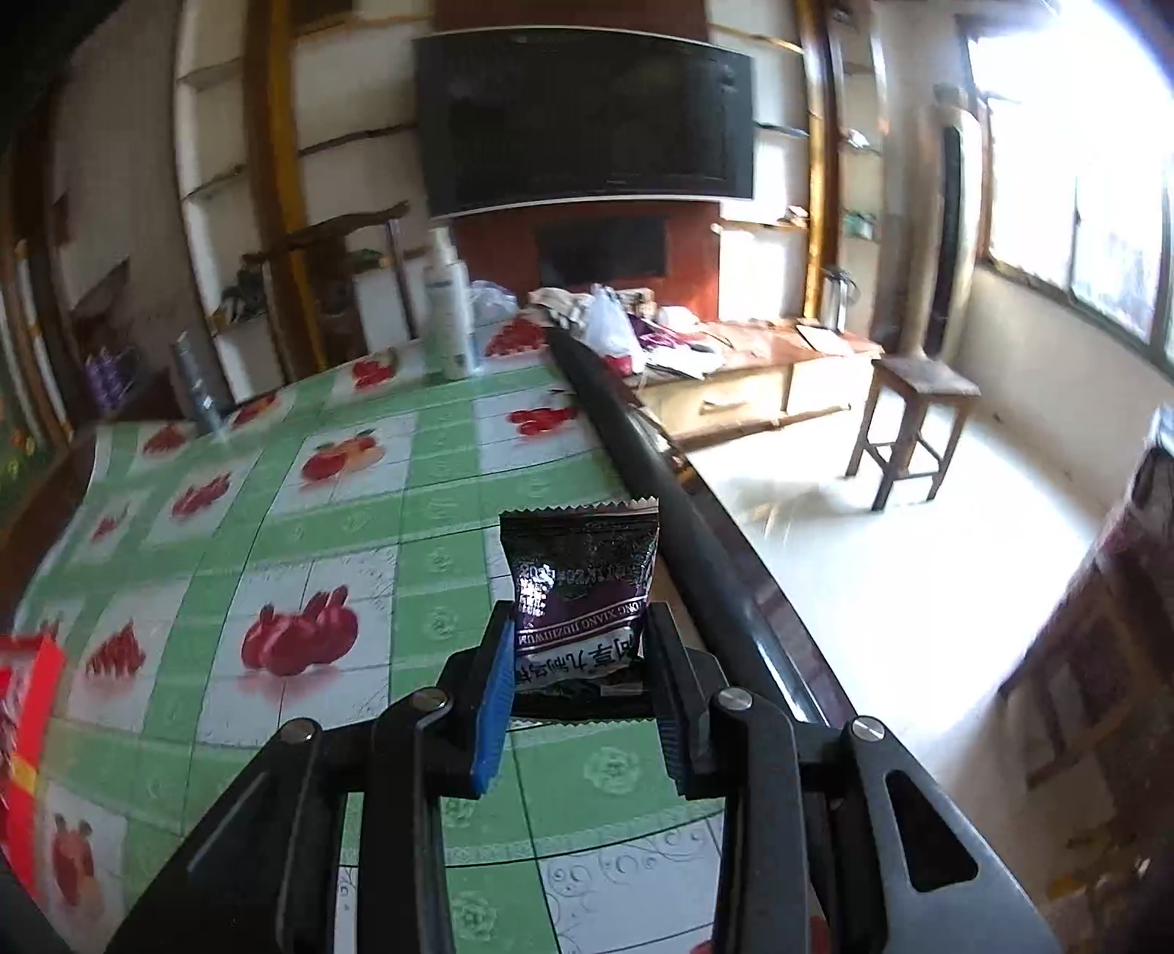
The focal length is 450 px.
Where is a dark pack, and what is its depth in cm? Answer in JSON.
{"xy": [579, 587], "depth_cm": 11.6}
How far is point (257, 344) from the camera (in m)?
1.200
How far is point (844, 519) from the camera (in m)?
1.326
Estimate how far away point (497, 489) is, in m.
0.322
